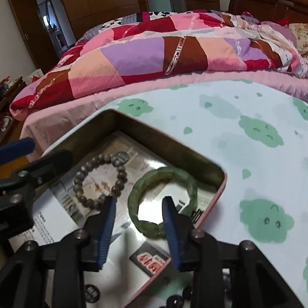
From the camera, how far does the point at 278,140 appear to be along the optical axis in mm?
185

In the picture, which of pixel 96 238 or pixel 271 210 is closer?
pixel 96 238

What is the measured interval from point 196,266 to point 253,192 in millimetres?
127

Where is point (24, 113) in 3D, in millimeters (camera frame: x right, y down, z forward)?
(-609, -202, 633)

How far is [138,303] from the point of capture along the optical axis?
10.1cm

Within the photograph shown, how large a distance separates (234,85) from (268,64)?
64.0cm

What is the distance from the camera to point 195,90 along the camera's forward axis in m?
0.269

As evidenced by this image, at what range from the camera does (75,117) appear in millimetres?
615

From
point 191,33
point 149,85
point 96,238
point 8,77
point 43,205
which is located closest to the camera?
point 96,238

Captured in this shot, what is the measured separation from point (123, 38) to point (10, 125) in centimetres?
156.7

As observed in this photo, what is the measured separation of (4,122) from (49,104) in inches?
53.93

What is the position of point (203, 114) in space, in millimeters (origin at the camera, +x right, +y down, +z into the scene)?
(71, -55, 231)

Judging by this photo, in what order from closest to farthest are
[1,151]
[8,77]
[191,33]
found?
[1,151] < [191,33] < [8,77]

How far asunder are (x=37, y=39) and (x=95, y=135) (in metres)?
3.730

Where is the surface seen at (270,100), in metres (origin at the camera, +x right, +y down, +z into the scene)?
(0.199, -0.090, 0.231)

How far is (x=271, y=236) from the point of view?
12.1cm

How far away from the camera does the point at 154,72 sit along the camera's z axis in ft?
1.989

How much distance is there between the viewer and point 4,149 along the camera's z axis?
4.78 inches

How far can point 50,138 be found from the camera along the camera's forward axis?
65.6 centimetres

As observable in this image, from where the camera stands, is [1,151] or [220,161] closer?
[1,151]

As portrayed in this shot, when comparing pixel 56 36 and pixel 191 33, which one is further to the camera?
pixel 56 36

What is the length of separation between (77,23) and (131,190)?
3.210 m

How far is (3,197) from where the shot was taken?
0.195 feet
